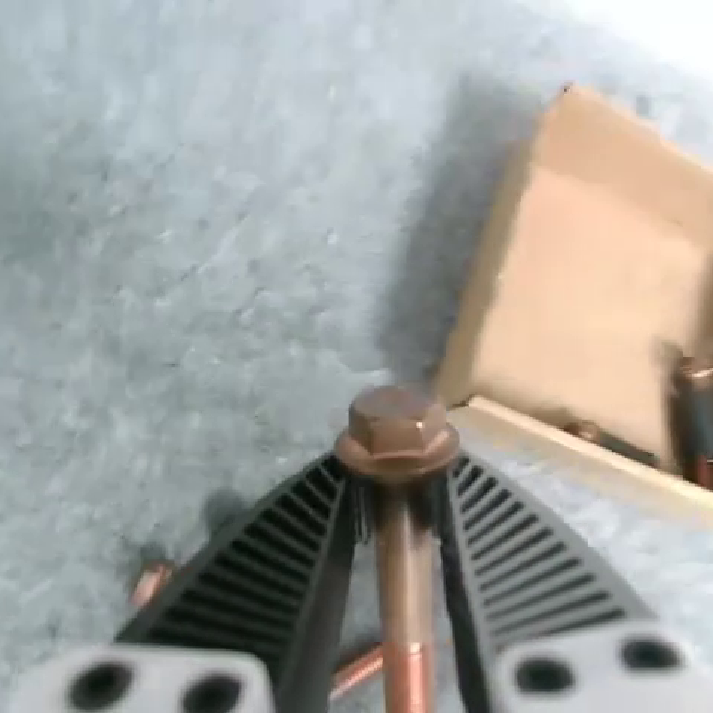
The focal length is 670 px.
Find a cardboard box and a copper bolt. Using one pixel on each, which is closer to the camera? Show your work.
Cardboard box: at (621, 253), depth ≈ 34.3 cm
Copper bolt: at (413, 456), depth ≈ 11.5 cm
Comparison: 11.5 < 34.3
Answer: copper bolt
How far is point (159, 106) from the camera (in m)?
0.278
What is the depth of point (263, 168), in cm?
28.7
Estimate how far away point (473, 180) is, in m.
0.321
